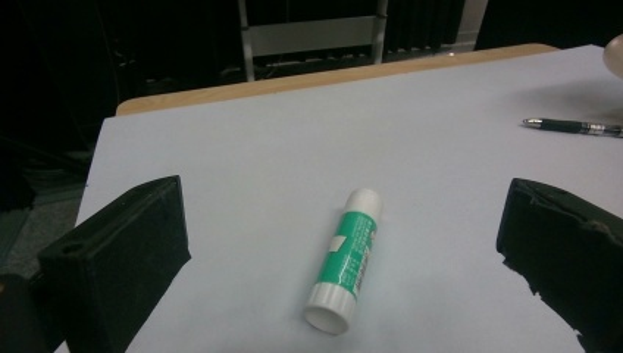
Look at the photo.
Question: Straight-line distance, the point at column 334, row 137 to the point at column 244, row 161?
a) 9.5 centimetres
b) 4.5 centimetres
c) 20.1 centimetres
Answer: a

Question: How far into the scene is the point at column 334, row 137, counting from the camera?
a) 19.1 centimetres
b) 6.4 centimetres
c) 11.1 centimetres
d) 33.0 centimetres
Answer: d

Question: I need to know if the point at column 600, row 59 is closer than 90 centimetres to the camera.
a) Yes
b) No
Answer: a

